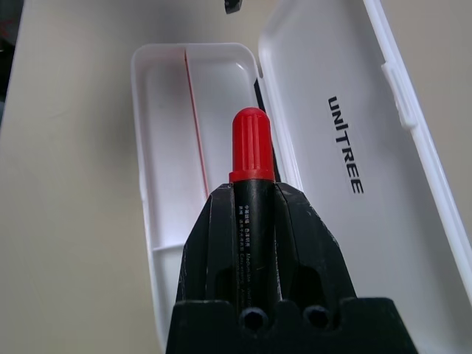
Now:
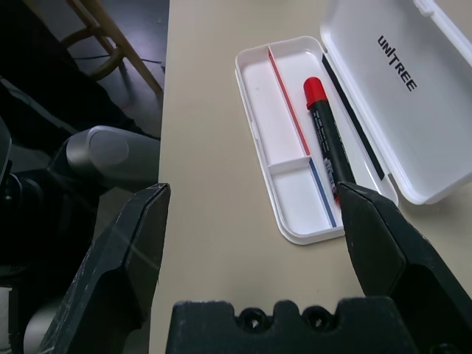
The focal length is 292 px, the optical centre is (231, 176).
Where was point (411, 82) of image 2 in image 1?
[358, 182]
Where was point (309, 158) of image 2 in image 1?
hidden
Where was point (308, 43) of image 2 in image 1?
[241, 52]
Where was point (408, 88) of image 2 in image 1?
[353, 188]
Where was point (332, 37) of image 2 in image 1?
[273, 60]
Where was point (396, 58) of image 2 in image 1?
[346, 139]
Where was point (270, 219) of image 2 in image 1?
[148, 325]
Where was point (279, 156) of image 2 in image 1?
[174, 231]
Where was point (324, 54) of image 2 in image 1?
[257, 80]
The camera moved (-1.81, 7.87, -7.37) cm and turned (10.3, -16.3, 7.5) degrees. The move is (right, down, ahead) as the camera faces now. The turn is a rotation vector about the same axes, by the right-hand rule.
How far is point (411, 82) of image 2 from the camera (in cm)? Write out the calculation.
In image 1: (358, 182)
Lens distortion: small
With the camera's turn undone = (358, 182) rotated by (-10.3, 16.3, -7.5) degrees = (481, 215)
Shift in y = 215 - 82 = 133 px
Pixels from centre = 215 - 176 = 39 px
Depth = (focal length × move down - pixels from centre × move ahead) / shift = (292 × 7.87 - 39 × (-7.37)) / 133 = (2298.04 - (-287.43)) / 133 = 2585.47 / 133 = 19.4 cm
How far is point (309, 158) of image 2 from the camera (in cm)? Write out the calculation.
In image 1: hidden, so can't triangulate
Depth ≈ 23.0 cm
